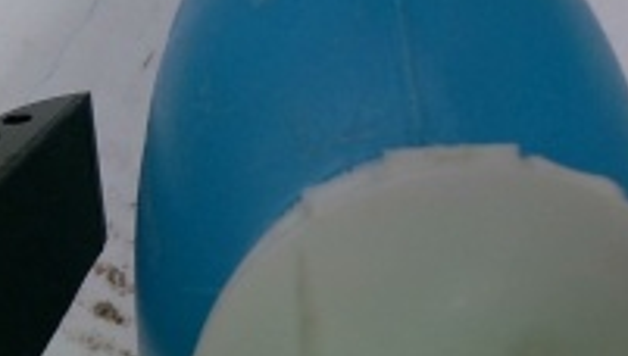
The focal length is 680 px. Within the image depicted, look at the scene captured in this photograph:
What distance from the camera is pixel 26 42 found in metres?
0.224

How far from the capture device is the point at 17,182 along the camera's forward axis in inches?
3.36

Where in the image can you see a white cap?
(473, 348)

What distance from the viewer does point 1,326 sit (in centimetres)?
8.3

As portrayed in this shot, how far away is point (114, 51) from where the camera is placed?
224 millimetres

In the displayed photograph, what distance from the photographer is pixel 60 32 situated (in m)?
0.223

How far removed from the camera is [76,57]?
224mm

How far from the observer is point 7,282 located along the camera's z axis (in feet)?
0.276

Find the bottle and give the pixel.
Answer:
[395,32]

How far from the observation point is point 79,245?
111 millimetres
